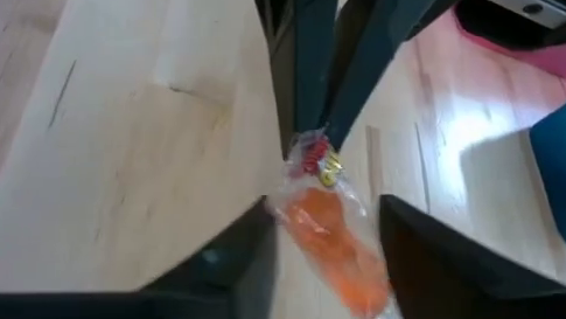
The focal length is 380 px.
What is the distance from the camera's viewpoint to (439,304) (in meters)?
0.072

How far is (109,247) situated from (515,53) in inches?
15.22

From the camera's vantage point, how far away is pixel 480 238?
9.89 inches

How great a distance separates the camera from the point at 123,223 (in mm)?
161

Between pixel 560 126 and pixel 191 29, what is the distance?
28.9 cm

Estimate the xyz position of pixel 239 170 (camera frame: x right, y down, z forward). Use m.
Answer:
(-0.021, 0.005, 0.194)

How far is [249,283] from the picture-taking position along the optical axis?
6.5 cm

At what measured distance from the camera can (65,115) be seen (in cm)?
16.8

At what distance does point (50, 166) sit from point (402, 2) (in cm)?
14.6

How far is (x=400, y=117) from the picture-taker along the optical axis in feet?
0.865

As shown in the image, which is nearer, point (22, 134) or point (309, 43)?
point (309, 43)

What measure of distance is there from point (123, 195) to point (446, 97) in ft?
0.813

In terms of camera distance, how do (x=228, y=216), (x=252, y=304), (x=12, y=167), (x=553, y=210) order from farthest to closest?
(x=553, y=210)
(x=228, y=216)
(x=12, y=167)
(x=252, y=304)

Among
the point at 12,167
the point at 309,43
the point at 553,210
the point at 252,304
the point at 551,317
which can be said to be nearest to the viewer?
the point at 551,317

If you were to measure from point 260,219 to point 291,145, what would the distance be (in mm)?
20

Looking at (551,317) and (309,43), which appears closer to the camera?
(551,317)

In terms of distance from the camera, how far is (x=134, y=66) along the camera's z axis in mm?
191

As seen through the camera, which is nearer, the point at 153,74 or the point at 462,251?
the point at 462,251

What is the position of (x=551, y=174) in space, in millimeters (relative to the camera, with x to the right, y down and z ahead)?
(218, 12, 295)

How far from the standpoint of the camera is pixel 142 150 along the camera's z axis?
177mm

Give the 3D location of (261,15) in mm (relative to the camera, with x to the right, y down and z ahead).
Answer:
(-7, -48, 126)

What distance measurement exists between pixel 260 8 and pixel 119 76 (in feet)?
0.302

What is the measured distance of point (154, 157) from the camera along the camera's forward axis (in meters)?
0.178
